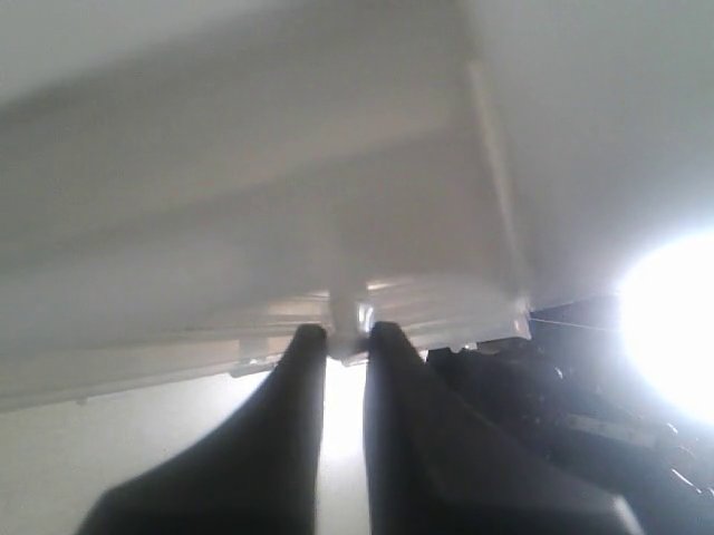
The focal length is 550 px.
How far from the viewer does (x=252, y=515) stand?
0.171 ft

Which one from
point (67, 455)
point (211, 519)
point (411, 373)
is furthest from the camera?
point (67, 455)

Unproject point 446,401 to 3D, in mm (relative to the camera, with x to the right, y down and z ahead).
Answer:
(14, 24, 84)

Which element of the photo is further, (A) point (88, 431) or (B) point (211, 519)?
(A) point (88, 431)

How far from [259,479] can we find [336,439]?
497mm

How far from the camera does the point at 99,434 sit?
27.5cm

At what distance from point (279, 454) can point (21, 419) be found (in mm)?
221

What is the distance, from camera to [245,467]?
6.4 centimetres

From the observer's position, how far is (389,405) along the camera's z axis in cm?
9.0

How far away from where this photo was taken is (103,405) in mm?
282

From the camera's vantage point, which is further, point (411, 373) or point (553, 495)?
point (411, 373)

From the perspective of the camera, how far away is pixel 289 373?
0.093 m

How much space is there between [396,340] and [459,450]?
39 mm

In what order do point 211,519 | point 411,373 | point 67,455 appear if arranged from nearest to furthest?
1. point 211,519
2. point 411,373
3. point 67,455

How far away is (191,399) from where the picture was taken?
1.149 ft

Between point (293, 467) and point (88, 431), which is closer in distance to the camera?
point (293, 467)

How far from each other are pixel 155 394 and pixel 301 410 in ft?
0.872

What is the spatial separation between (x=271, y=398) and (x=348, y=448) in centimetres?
50.4

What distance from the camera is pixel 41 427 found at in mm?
246

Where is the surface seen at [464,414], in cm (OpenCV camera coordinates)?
(1.6, 2.5, 8.0)

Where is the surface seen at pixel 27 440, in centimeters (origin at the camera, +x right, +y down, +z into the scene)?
(-14.0, 8.5, 23.8)

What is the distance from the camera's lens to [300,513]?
0.258 feet
